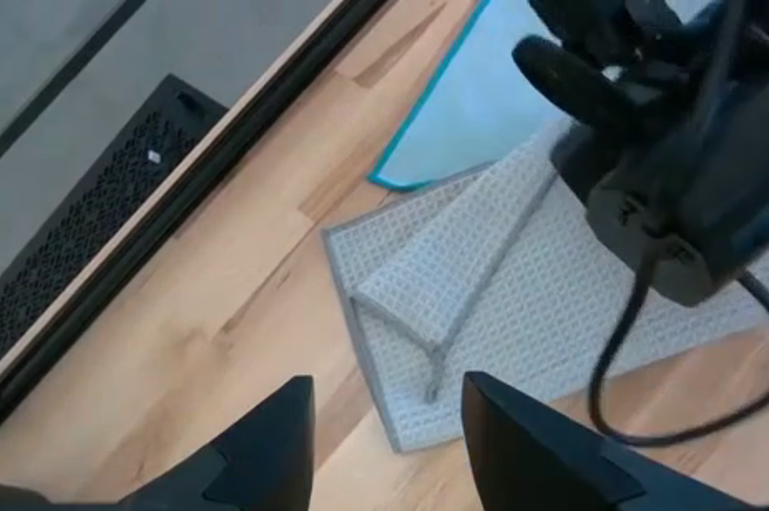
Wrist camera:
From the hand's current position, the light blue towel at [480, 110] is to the right.
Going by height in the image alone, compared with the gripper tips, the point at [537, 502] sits lower.
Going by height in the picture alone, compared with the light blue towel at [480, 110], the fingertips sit lower.
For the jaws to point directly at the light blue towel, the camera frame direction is up.
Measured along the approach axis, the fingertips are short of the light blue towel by 35cm.
